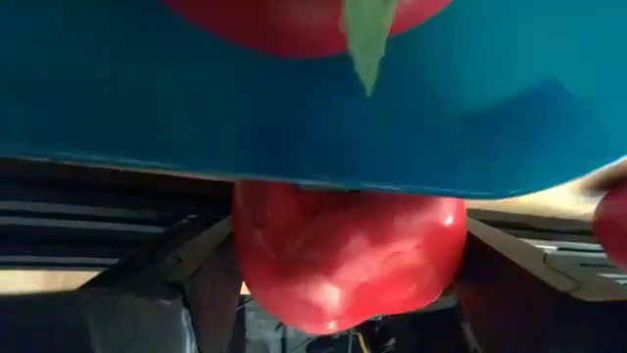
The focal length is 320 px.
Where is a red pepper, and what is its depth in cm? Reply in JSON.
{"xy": [349, 256], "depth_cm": 7.9}
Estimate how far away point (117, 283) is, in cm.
6.2
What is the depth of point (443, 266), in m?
0.083
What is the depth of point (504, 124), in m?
0.064
